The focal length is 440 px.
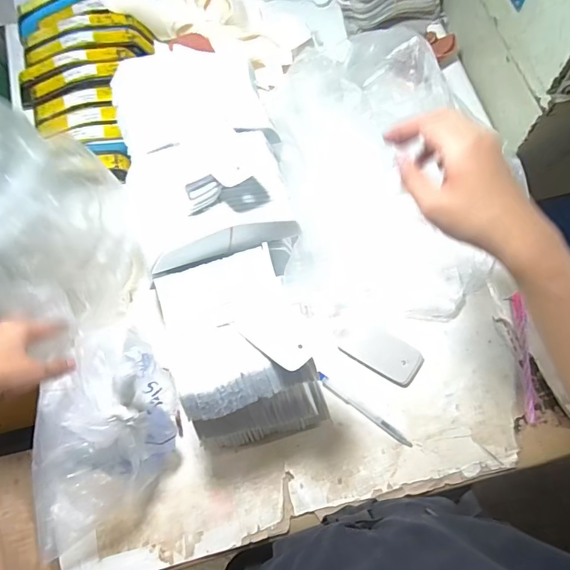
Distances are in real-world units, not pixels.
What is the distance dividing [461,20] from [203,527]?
841mm

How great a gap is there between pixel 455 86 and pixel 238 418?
609 mm

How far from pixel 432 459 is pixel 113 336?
1.412ft

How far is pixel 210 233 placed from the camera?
1.608ft

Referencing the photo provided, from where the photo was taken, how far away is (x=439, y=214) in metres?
0.36

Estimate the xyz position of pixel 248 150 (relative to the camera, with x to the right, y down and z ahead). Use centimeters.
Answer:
(-4.4, -16.4, 56.6)

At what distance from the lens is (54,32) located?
2.569 feet

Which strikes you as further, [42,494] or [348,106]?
[348,106]

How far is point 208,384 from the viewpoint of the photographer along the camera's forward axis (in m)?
0.43

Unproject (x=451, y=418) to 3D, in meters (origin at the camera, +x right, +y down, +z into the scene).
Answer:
(0.211, 0.170, 0.540)

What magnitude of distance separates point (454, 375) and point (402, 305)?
0.373 ft

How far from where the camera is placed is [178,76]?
1.980ft

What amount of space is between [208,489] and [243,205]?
0.35m

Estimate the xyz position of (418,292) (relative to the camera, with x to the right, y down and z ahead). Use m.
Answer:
(0.178, 0.011, 0.581)

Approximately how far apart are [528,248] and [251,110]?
40.2 cm

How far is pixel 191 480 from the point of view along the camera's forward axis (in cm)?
53.8

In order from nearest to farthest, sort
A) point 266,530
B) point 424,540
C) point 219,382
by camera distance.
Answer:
point 424,540, point 219,382, point 266,530

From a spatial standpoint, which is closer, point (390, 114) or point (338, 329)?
point (338, 329)

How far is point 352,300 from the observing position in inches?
23.47

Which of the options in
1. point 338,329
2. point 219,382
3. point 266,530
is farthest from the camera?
point 338,329

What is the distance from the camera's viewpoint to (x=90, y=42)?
2.511 ft

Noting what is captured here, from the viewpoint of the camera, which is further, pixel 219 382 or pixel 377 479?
pixel 377 479

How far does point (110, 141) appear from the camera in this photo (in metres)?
0.70
